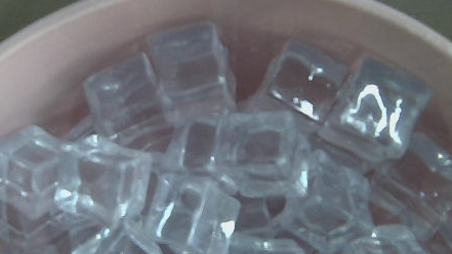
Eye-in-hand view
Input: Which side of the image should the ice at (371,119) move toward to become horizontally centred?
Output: Left
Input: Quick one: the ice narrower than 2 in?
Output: Yep
